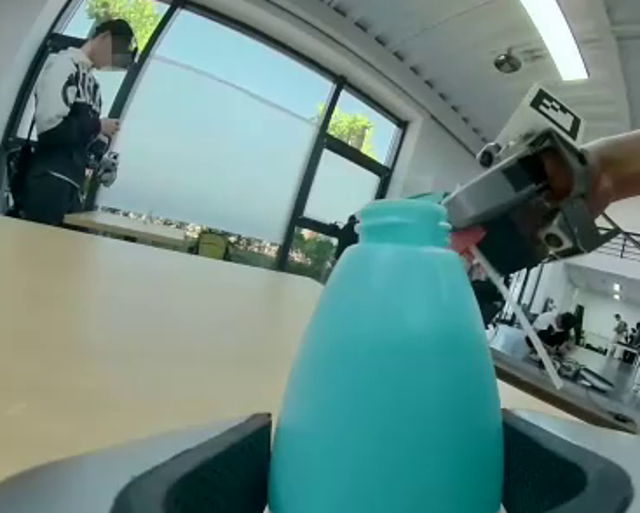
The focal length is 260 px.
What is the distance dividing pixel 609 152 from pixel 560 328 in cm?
342.7

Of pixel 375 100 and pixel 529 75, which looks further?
pixel 375 100

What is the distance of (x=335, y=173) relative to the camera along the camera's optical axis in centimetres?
274.2

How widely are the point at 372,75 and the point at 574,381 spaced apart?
12.530 feet

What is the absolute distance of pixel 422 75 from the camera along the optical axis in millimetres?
2410

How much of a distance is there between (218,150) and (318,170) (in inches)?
37.24

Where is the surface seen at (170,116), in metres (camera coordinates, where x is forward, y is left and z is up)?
(2.051, 1.277, 1.168)

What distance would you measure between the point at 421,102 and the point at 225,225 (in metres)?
2.37

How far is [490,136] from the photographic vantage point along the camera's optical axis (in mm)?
2875

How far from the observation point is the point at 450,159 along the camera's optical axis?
302.4 centimetres

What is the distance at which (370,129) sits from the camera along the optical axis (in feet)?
9.32

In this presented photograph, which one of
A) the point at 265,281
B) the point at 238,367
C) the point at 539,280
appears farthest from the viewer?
the point at 539,280

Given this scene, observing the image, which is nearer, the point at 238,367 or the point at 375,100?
the point at 238,367

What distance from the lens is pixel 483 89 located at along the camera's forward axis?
2.17 m

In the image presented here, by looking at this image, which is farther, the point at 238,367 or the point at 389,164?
the point at 389,164

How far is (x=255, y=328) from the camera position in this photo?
38.9cm

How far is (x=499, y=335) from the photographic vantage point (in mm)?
3842

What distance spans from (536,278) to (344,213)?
228.29 inches

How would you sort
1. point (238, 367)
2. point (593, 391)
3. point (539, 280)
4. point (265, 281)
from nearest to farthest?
1. point (238, 367)
2. point (265, 281)
3. point (593, 391)
4. point (539, 280)

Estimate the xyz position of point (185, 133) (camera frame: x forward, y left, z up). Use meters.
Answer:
(2.136, 1.154, 1.036)

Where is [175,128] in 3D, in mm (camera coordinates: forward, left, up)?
(2092, 1234, 1072)

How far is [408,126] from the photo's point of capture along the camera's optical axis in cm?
289.0

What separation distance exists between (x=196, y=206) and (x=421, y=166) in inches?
92.79
